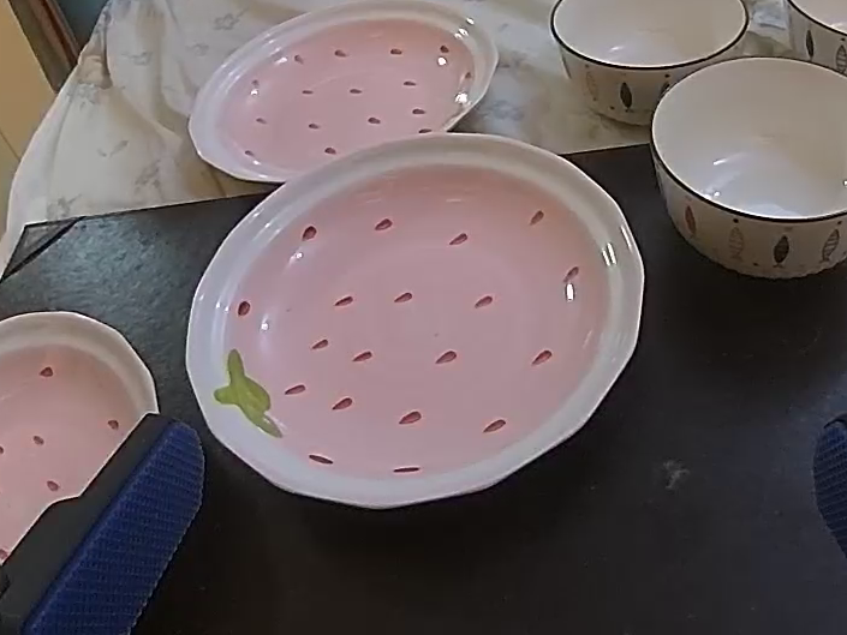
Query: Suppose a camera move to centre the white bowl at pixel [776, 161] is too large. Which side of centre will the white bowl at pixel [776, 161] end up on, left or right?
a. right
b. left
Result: b
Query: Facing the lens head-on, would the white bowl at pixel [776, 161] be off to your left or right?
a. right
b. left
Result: b
